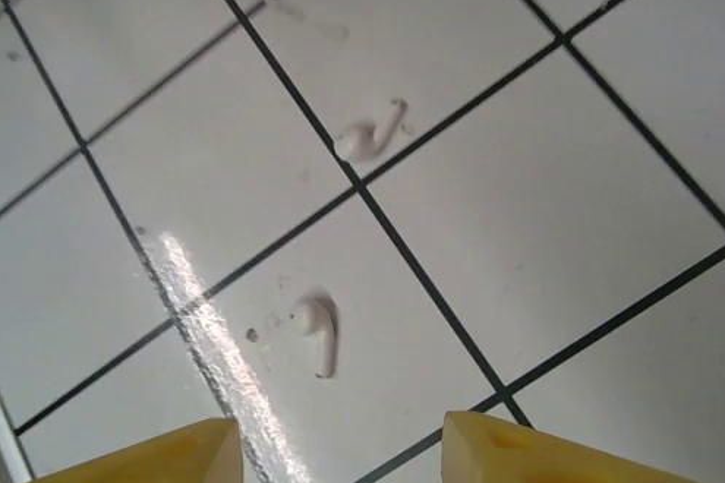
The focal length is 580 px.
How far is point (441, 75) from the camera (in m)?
0.241
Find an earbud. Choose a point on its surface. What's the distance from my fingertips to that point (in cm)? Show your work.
Where the fingertips would meet: pixel (339, 444), depth ≈ 9.3 cm
Earbud: pixel (312, 319), depth ≈ 24.0 cm
Ahead = object depth - fingertip depth = 24.0 - 9.3 = 14.7 cm
Right of the fingertips ≈ -0.8 cm
Down from the fingertips ≈ 0.2 cm
Total distance = √(ahead² + right² + down²) = √(14.7² + (-0.8)² + 0.2²) = 14.7 cm
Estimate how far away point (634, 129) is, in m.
0.218
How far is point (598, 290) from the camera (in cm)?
21.3
